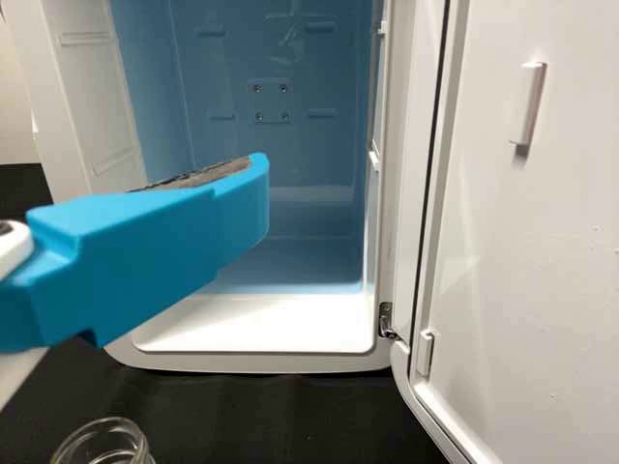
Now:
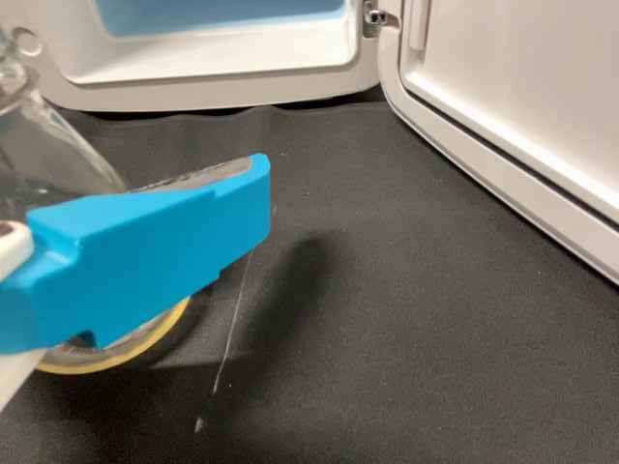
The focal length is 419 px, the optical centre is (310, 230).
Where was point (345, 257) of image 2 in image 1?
out of view
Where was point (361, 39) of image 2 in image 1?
[377, 337]
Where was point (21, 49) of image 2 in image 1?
hidden
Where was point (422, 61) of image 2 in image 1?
[428, 380]
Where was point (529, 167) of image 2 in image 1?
out of view
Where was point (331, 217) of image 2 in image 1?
out of view
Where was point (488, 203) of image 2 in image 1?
out of view
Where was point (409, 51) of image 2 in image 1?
[417, 372]
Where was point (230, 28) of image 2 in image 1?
[269, 293]
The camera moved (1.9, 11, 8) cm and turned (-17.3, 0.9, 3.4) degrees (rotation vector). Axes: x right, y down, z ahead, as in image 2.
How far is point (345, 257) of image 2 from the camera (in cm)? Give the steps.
In image 1: out of view, so can't triangulate
Depth by eye: about 20.5 cm
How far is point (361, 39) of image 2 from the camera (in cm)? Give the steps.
In image 1: (377, 337)
Lens distortion: small
Corrected for the turn = (377, 337) rotated by (17.3, -0.9, -3.4) degrees = (371, 204)
Parallax in y = 204 - 39 = 165 px
Pixels from centre = 204 - 230 = -26 px
Depth = (focal length * move down - pixels from centre * move ahead) / parallax = (419 * 11 - (-26) * 8) / 165 = (4609 - (-208)) / 165 = 4817 / 165 = 29.2 cm
